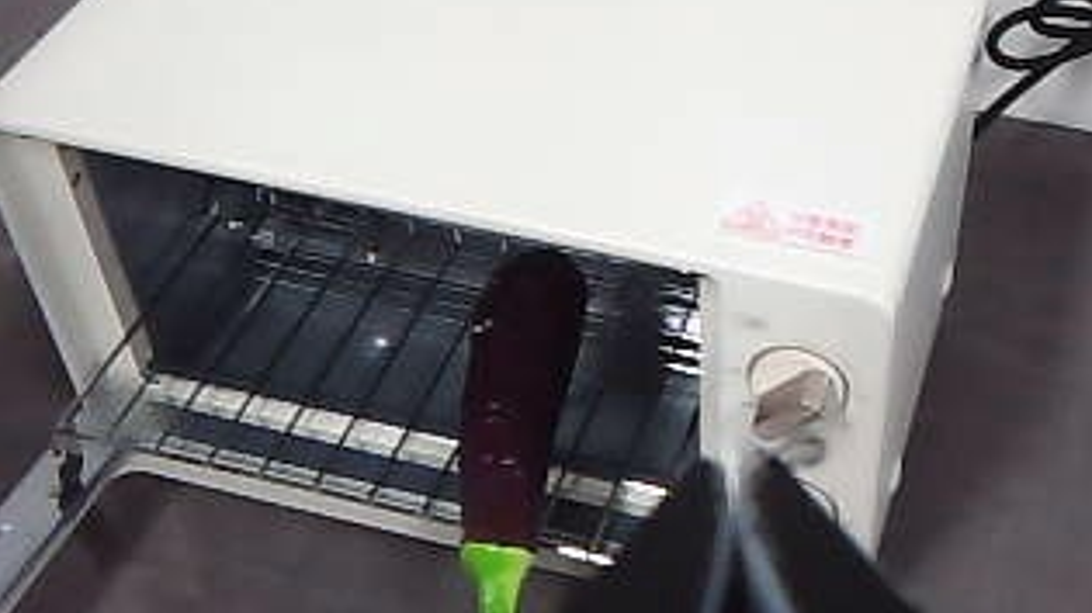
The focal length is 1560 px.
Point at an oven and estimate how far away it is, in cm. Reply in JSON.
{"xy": [546, 29], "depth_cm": 64.1}
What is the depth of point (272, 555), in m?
0.685
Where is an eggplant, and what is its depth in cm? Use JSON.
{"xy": [521, 372], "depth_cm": 61.4}
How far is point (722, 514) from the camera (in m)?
0.115
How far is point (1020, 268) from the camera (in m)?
0.836
